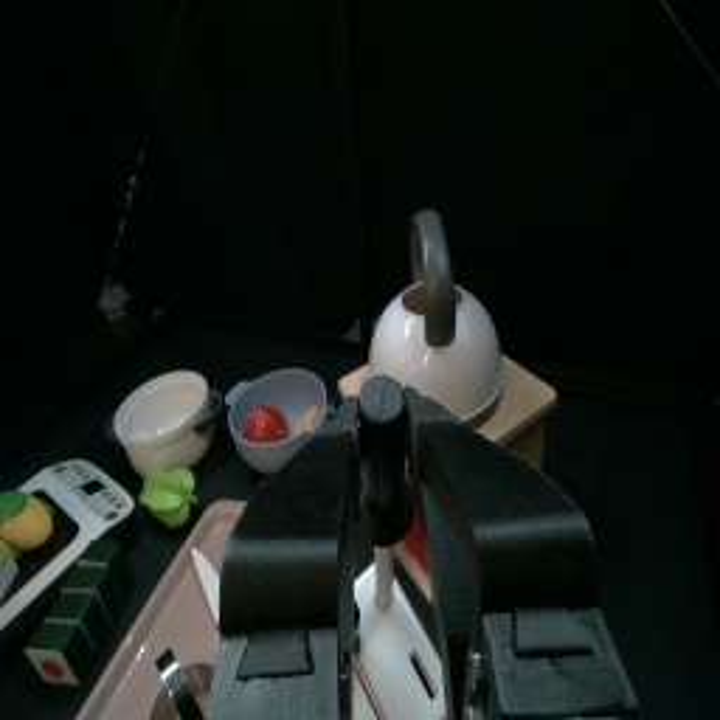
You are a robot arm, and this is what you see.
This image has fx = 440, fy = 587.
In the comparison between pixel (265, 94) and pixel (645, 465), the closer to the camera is pixel (645, 465).
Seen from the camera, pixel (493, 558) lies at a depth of 7.2 cm.
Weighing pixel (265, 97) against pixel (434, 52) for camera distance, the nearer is pixel (434, 52).
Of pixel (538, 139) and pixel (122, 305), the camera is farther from pixel (122, 305).
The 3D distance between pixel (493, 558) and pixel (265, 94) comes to 63.3 cm.
